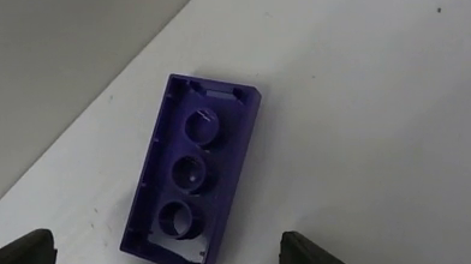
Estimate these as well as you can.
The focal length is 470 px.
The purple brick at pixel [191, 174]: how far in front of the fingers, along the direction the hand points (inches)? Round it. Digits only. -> 1
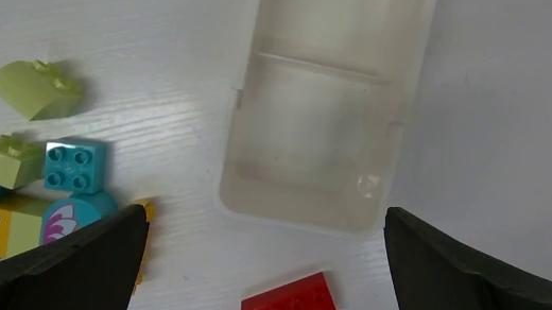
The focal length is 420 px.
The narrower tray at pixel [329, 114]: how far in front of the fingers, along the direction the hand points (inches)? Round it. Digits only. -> 5
